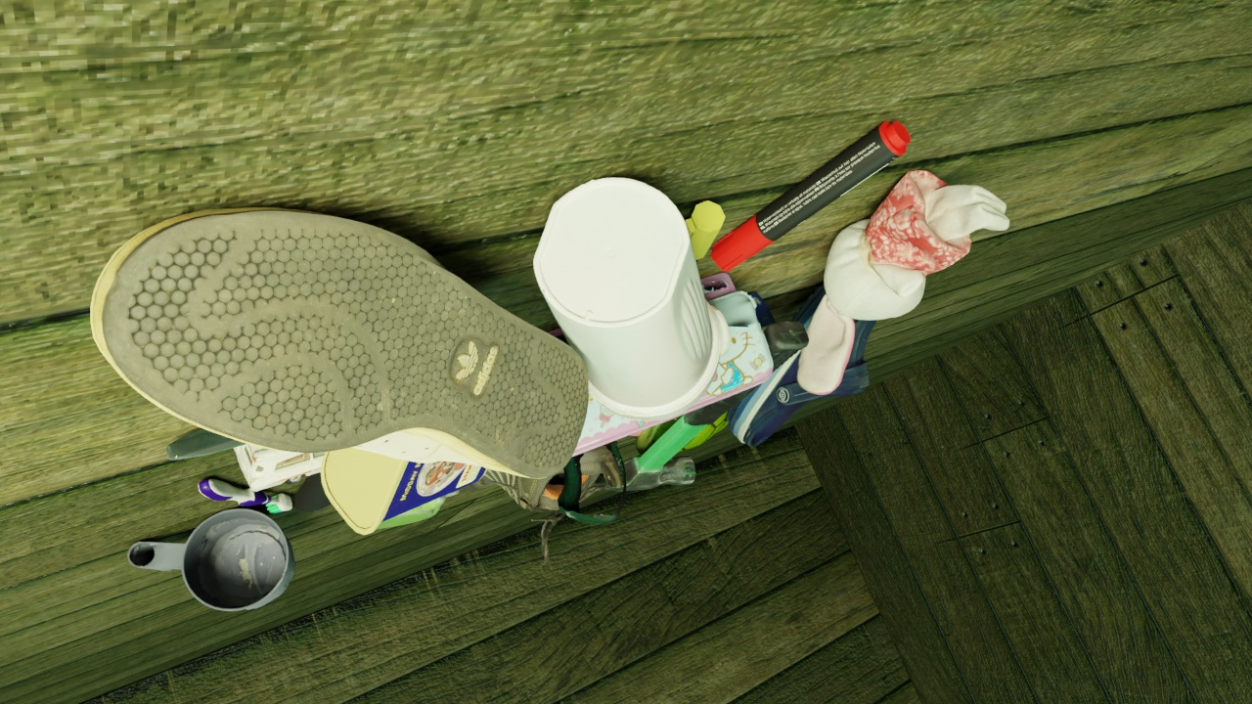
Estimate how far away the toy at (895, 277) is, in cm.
67.3
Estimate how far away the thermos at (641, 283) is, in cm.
50.4
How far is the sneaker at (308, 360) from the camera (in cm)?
39.1
